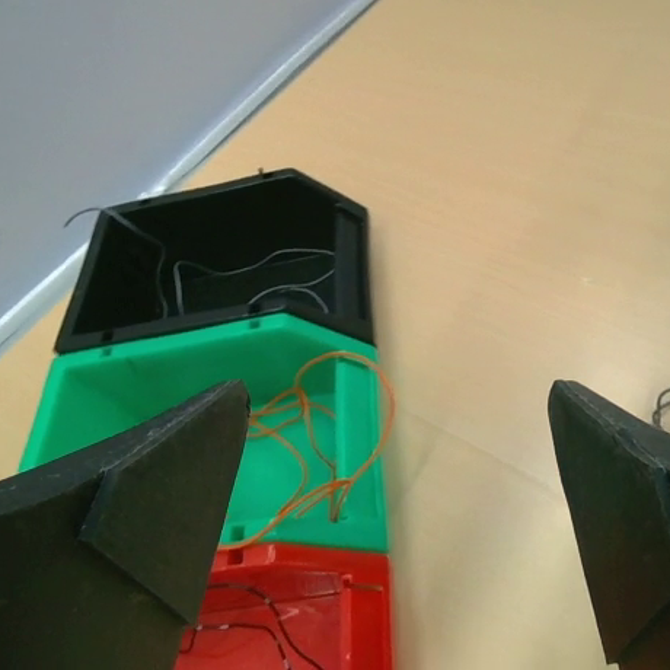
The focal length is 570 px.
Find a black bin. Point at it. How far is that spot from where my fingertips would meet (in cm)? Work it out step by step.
Where the fingertips would meet: at (396, 391), depth ≈ 14.9 cm
Black bin: at (264, 243), depth ≈ 41.9 cm
Ahead = object depth − fingertip depth = 41.9 − 14.9 = 27.0 cm
Right of the fingertips ≈ -10.8 cm
Down from the fingertips ≈ -7.9 cm
Straight-line distance = √(ahead² + right² + down²) = √(27.0² + (-10.8)² + (-7.9)²) = 30.1 cm
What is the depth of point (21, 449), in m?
0.389
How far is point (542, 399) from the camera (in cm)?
34.1
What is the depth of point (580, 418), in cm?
12.3
